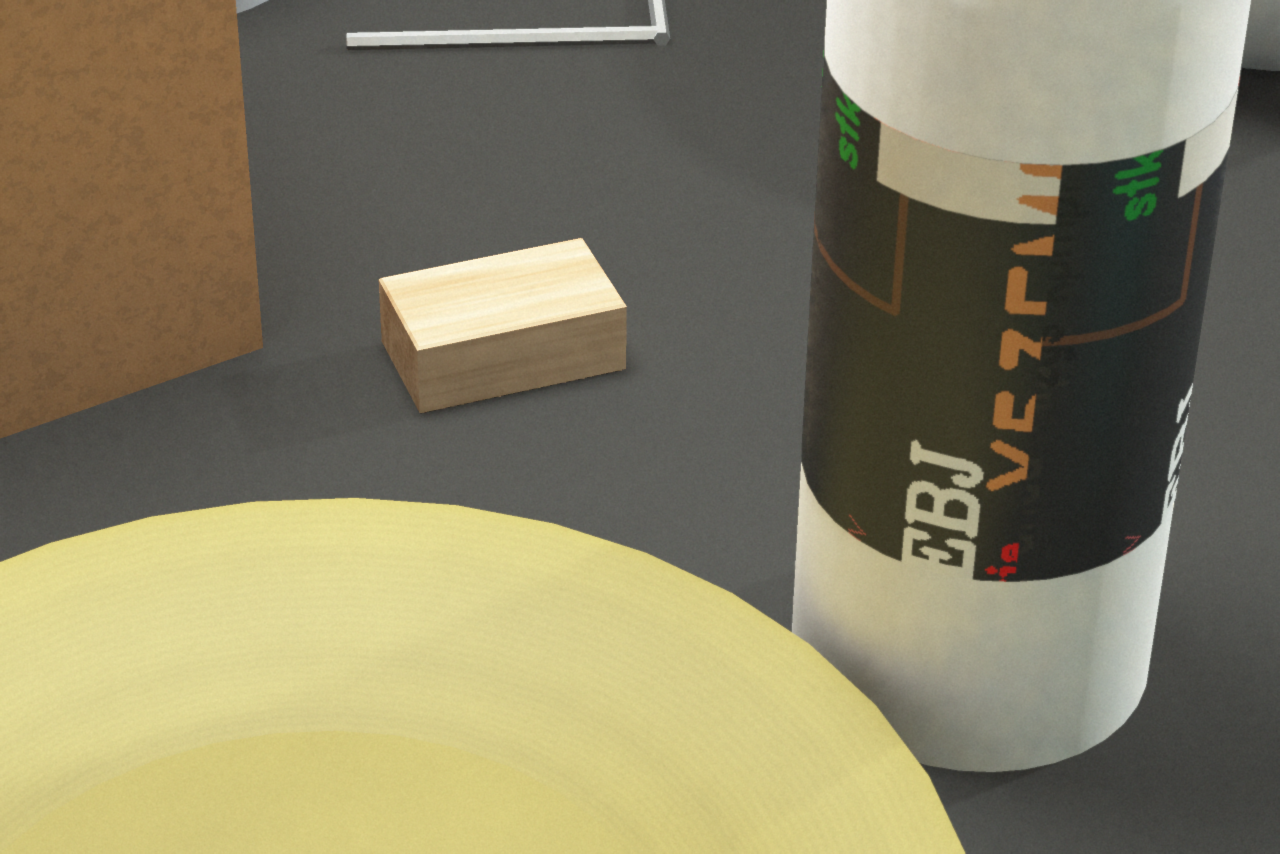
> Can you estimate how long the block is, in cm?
4.6 centimetres
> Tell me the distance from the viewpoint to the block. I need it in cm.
55.4 centimetres
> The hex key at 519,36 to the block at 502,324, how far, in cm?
12.7 centimetres
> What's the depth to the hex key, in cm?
66.3 centimetres
